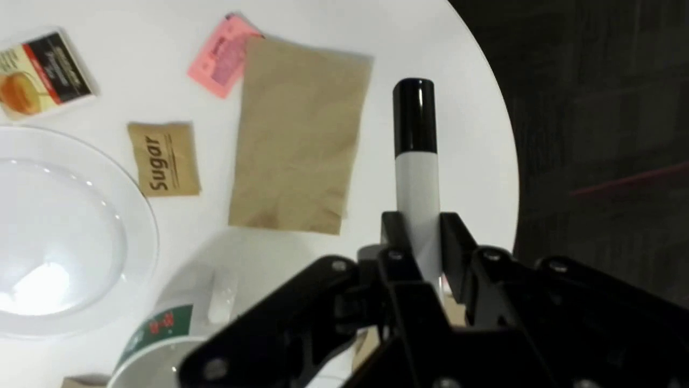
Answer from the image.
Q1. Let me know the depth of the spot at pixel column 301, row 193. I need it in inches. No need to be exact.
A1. 15

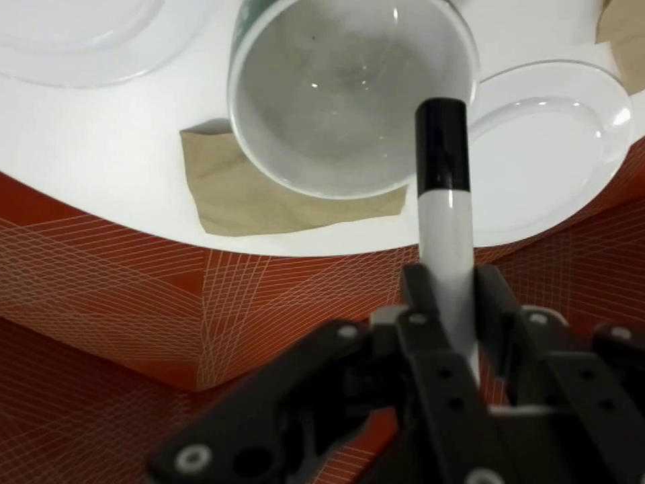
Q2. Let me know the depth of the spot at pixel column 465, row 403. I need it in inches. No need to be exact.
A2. 3

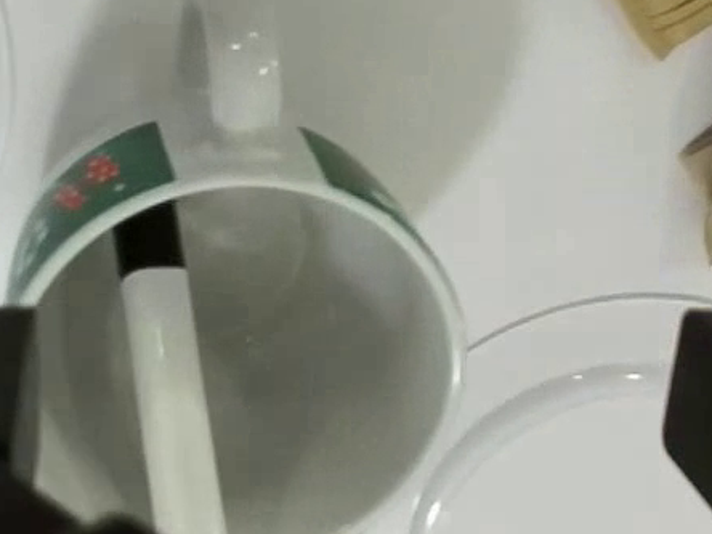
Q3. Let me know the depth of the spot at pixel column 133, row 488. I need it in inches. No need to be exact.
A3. 13

